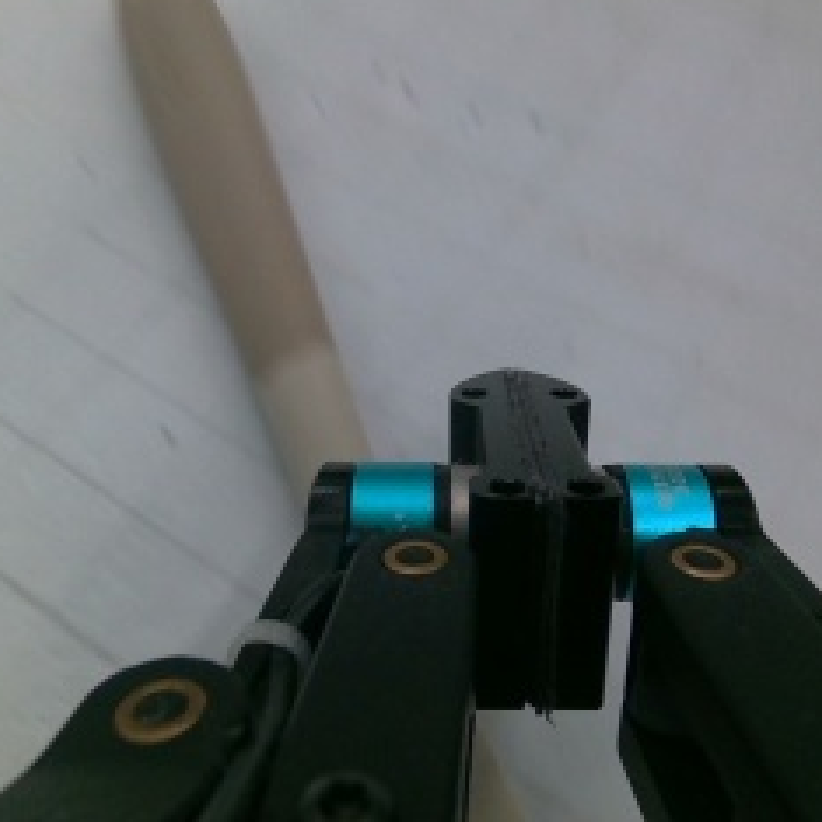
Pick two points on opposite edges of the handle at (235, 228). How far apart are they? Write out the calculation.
Actual size ≈ 2.0 cm
Opposite edges: (196, 244), (288, 209)
Apparent size = √((288 − 196)² + (244 − 209)²) = 98 px
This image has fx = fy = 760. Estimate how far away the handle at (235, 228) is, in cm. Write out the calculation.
Depth = focal length × actual size / apparent size = 760 × 2.0 / 98 = 15.5 cm
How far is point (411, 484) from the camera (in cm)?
8.3
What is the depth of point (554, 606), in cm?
7.7
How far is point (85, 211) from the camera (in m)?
0.157
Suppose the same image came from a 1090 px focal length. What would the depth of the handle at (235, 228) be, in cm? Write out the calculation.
Depth = focal length × actual size / apparent size = 1090 × 2.0 / 98 = 22.2 cm
